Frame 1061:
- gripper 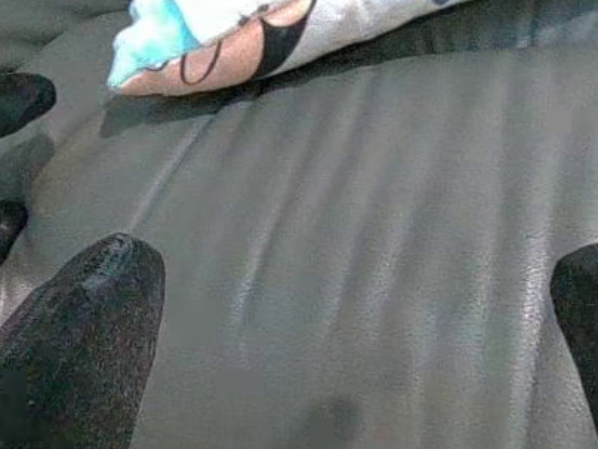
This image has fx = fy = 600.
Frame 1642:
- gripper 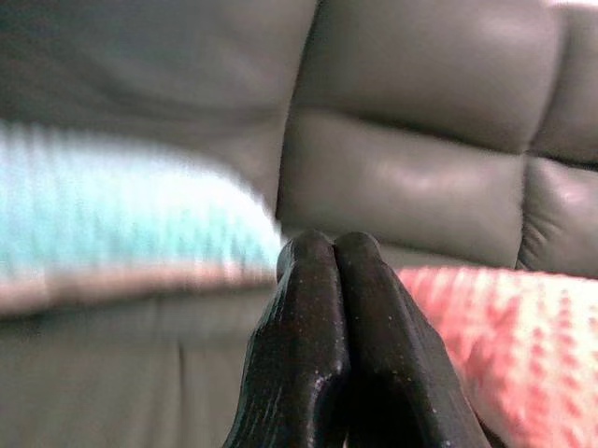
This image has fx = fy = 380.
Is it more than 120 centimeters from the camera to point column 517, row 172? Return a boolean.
false
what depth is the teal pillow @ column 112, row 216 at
approx. 31.2 centimeters
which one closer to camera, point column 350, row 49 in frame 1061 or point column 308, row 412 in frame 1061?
point column 308, row 412 in frame 1061
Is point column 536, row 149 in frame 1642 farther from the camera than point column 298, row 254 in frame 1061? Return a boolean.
true
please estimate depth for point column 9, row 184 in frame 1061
approx. 29.6 centimeters
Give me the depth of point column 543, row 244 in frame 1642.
approx. 82.5 centimeters
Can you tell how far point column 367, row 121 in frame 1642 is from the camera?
approx. 79.0 centimeters
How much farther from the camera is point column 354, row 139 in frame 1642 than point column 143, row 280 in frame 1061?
67.4 centimeters
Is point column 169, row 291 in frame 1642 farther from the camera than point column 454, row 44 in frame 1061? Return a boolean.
true
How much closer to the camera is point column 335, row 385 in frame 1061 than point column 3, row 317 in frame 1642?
8.7 centimeters
